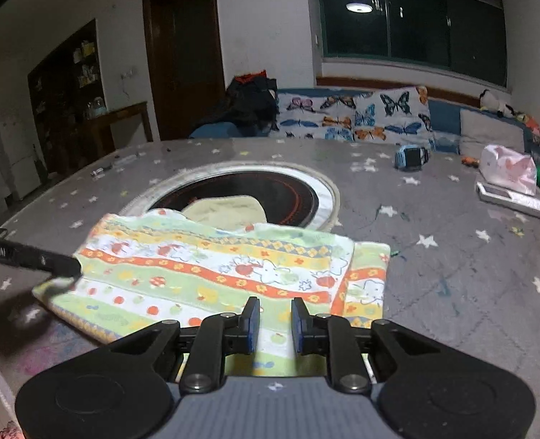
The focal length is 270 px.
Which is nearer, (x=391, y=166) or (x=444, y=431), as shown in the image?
(x=444, y=431)

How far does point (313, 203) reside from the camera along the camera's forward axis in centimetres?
34.3

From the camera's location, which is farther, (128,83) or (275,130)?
(128,83)

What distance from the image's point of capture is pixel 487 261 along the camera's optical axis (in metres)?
0.206

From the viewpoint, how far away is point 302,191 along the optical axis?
1.231 ft

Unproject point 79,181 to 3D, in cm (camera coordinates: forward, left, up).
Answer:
(57.0, 50.4, 11.0)

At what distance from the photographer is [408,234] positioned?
26.1 centimetres

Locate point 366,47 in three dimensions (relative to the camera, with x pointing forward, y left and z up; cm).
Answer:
(221.6, -97.7, 179.9)

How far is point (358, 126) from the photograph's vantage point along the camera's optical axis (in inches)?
69.00

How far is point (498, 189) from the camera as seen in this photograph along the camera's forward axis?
32.2 centimetres

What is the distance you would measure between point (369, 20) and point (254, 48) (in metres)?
1.297

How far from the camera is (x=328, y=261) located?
8.23 inches

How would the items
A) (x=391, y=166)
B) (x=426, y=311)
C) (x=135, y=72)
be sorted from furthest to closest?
(x=135, y=72)
(x=391, y=166)
(x=426, y=311)

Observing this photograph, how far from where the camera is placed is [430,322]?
0.162 meters

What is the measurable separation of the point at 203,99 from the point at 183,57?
0.511m

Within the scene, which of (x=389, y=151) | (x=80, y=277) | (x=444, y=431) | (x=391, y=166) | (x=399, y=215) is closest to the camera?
(x=444, y=431)

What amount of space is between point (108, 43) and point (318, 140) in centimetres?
322.5

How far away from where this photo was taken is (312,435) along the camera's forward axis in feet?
0.117

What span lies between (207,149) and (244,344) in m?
0.584

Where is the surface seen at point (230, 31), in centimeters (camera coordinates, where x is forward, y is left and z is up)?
(191.0, 35.6, 165.9)

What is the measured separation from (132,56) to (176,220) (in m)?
3.036

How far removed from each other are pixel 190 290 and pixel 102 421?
0.155 meters

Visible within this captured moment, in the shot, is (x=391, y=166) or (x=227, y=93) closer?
(x=391, y=166)
